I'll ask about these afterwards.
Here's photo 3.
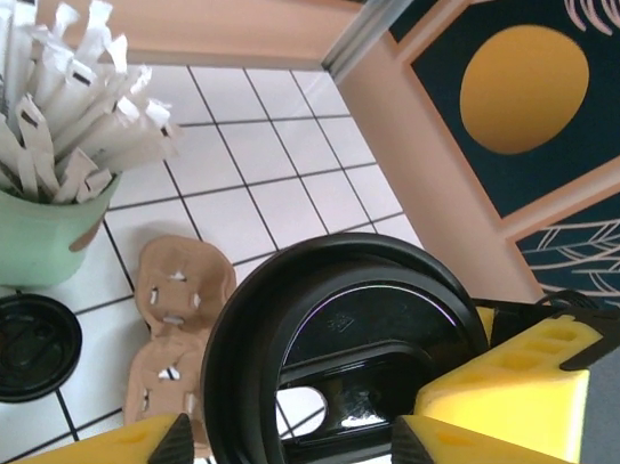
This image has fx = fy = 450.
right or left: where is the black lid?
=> left
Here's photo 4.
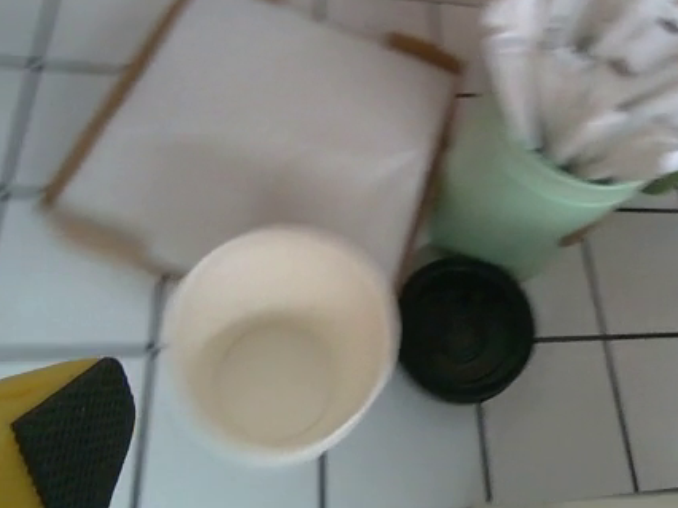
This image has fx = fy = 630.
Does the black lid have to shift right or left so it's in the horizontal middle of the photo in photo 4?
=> left
